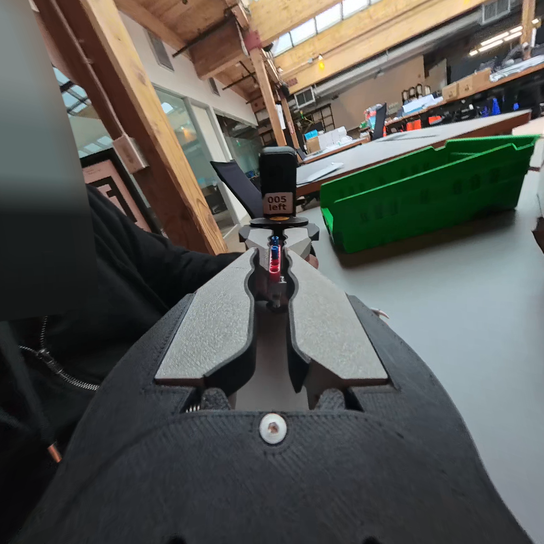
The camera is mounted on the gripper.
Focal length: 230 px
In this picture, how far from the camera is the point at (x=508, y=17)?
Answer: 4.71m, roughly.
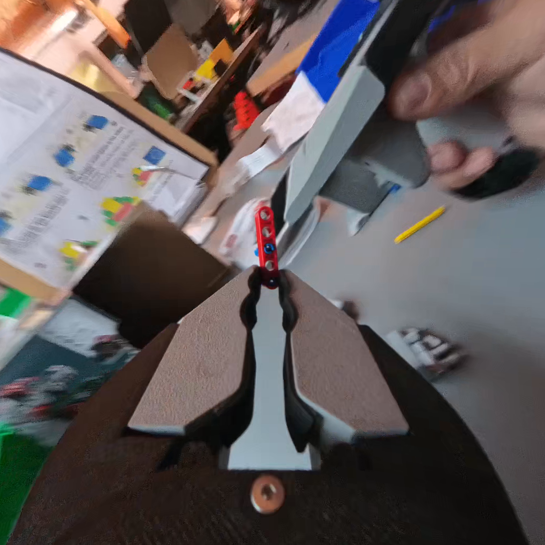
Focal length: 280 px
In this picture, how far from the camera is the point at (x=297, y=473)?
Answer: 0.05m, roughly.
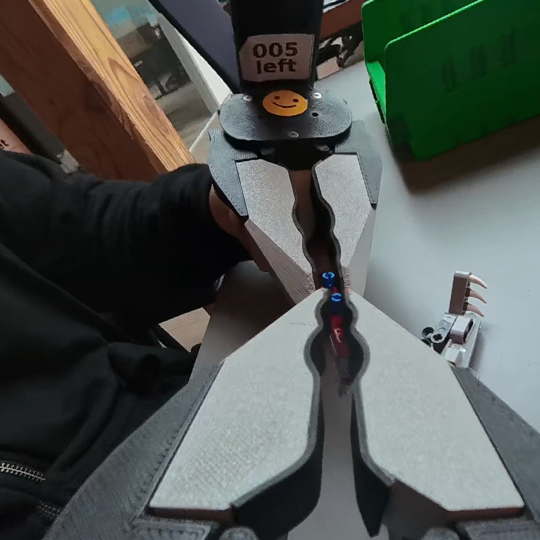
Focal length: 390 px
In this picture, how far from the camera is the point at (x=461, y=179)?
Answer: 0.32m, roughly.
